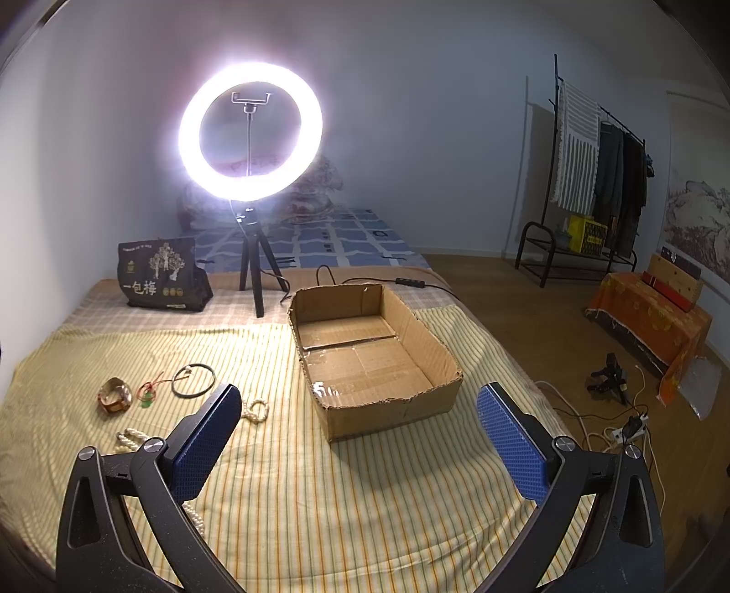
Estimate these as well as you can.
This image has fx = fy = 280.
Operator: Camera distance of pixel <532, 225>, in m? Reply in plain English.
Robot: The distance from the camera to pixel <532, 225> is 1.60 m.
Operator: Who's farther from the camera here, pixel <255, 517> or pixel <372, 202>? Reply in plain English.
Robot: Comparing pixel <255, 517> with pixel <372, 202>, the object at greater depth is pixel <372, 202>.
Operator: how far away is pixel <463, 479> from the camera in this shot
Give it in m. Reply in plain English.
Robot: Pixel <463, 479> is at a depth of 0.24 m.
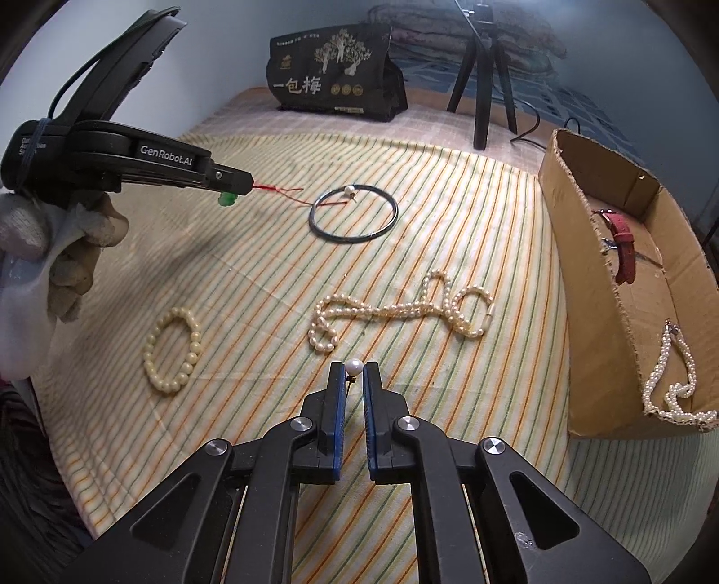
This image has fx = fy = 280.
Operator: Camera distance of pixel <311, 491>, in m? Reply in plain English.
Robot: The distance from the camera to pixel <311, 491> is 0.11 m.
Operator: Who's farther from the camera here, pixel <213, 275> or pixel <496, 157>? Reply in plain English.
Robot: Comparing pixel <213, 275> with pixel <496, 157>, the object at greater depth is pixel <496, 157>.
Operator: how far away is pixel <425, 364> from the camera in this shot
Give it in m. Reply in plain English.
Robot: Pixel <425, 364> is at a depth of 0.14 m.
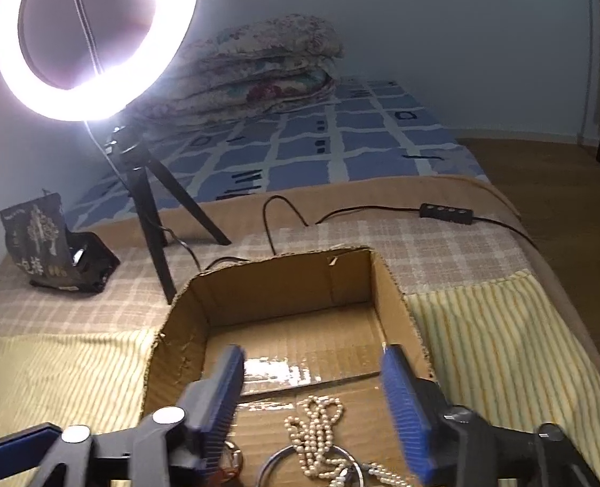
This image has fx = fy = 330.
Operator: Camera distance of pixel <239, 90>, in m? Reply in plain English.
Robot: The distance from the camera to pixel <239, 90> is 0.98 m.
Operator: Who's farther from the camera here, pixel <336, 263> or pixel <208, 101>? Reply in plain English.
Robot: Comparing pixel <336, 263> with pixel <208, 101>, the object at greater depth is pixel <208, 101>.
Operator: how far away is pixel <47, 230> from the camera in this shot
Give it in m. Reply in plain English.
Robot: Pixel <47, 230> is at a depth of 0.36 m.
